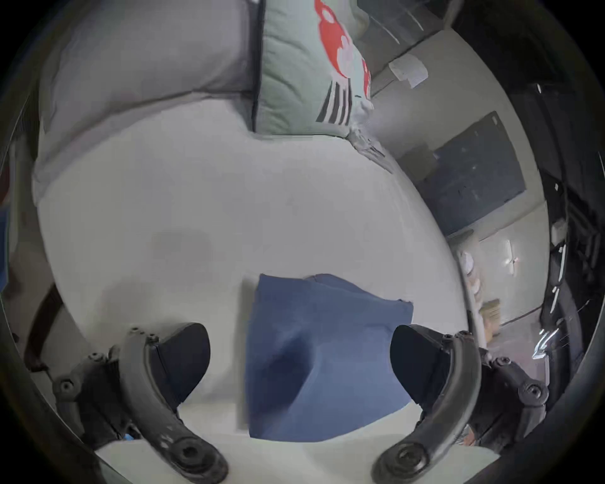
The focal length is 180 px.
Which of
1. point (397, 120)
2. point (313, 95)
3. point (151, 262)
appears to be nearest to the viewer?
point (151, 262)

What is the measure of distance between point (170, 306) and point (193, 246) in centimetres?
5.6

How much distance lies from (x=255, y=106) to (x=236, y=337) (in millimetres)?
317

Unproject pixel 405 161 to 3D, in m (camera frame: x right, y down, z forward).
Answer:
(1.121, -0.884, 1.633)

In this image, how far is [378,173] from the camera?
579mm

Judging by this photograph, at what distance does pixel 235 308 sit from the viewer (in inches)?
5.57

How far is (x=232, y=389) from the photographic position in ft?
0.349

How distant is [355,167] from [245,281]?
429mm

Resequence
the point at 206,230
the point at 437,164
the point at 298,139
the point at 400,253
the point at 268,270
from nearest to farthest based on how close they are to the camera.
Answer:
the point at 206,230
the point at 268,270
the point at 298,139
the point at 400,253
the point at 437,164

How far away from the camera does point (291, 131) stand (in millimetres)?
290

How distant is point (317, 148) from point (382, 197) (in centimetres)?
24.2

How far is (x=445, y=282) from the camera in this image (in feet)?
2.048

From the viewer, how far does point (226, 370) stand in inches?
4.43

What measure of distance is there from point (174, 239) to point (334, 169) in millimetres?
326

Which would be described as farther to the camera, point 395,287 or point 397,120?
point 397,120

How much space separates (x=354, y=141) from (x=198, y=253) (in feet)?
1.936

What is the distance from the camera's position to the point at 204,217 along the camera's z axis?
155 mm

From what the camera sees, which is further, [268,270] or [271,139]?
[271,139]

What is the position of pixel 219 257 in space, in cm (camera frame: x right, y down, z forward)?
(-7.6, 1.5, 15.0)

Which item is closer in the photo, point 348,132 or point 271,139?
point 271,139

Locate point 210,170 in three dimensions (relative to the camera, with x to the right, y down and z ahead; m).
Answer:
(-0.106, -0.082, 0.179)

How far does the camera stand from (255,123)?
24.2 cm

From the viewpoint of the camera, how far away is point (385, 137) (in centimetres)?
213.3
